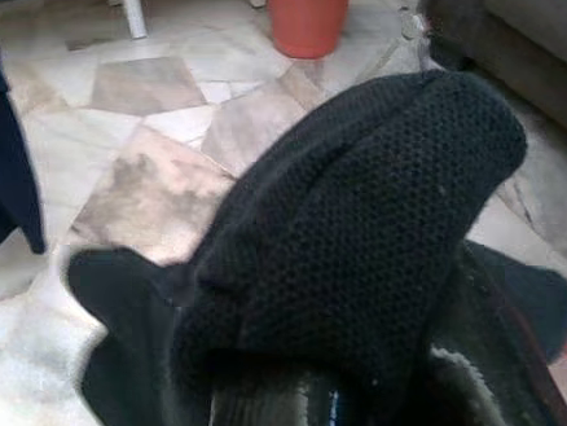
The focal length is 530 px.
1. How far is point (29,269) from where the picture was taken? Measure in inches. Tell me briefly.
The distance between the lens and point (29,269) is 36.6 inches.
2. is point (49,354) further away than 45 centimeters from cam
Yes
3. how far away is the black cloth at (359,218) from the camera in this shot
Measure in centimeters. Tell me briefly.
From where the picture was taken, the black cloth at (359,218) is about 5.9 centimeters away.
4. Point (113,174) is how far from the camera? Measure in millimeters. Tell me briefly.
Point (113,174) lies at roughly 1089 millimeters from the camera.
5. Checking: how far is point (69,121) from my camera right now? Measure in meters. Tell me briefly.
Point (69,121) appears at a camera distance of 1.201 meters.
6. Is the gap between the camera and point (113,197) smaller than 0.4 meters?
No
